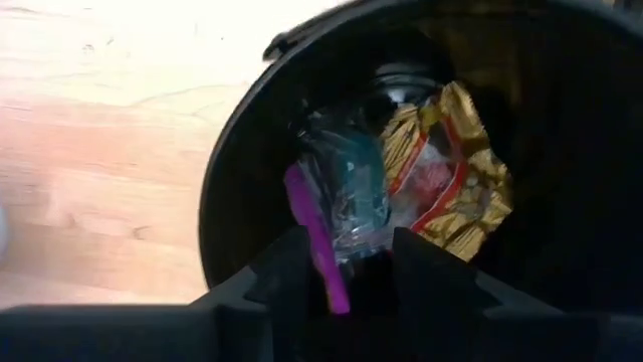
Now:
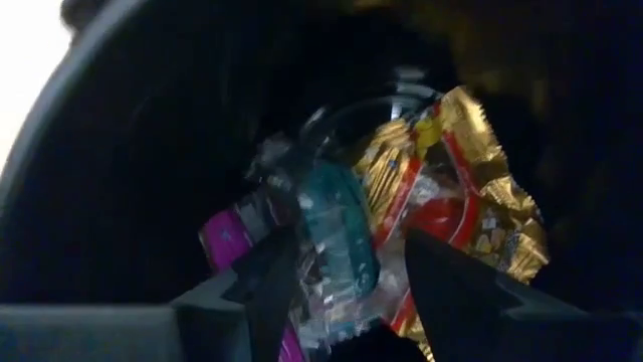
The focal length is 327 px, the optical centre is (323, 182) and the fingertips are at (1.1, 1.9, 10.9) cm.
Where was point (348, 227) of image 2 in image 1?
[371, 181]
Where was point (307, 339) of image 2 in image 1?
[338, 256]
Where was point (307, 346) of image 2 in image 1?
[338, 260]
